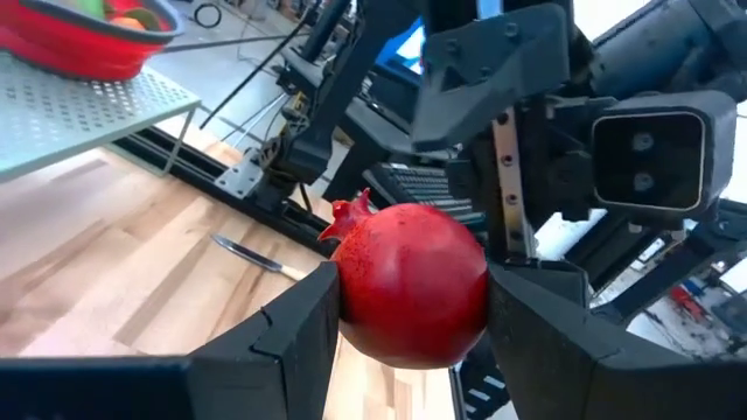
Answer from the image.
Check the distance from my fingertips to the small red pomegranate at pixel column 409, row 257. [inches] 0.6 in in a straight line.
